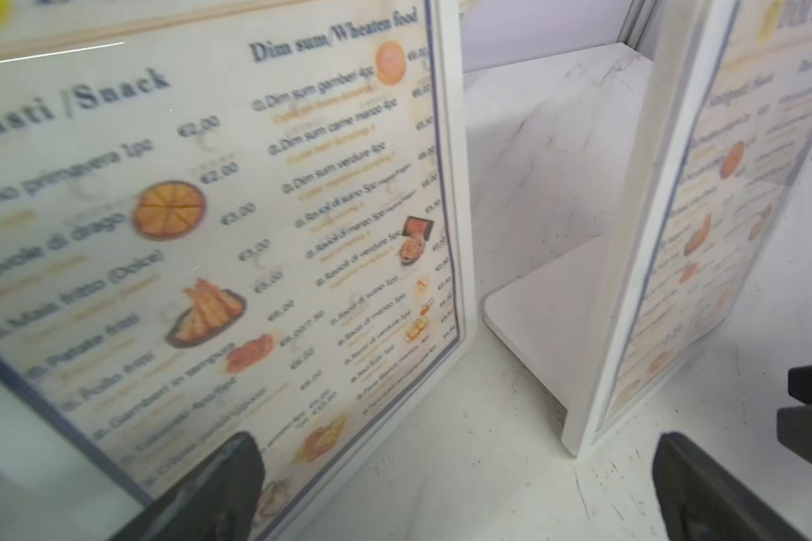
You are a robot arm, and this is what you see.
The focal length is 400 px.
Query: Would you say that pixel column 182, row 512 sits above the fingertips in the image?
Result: No.
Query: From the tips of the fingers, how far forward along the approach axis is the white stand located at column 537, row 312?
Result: About 16.3 cm.
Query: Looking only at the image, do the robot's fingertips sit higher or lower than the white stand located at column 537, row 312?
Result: The robot's fingertips are lower in the image.
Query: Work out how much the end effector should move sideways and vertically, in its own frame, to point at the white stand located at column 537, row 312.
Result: Move the gripper 5.2 cm right and 8.7 cm down.
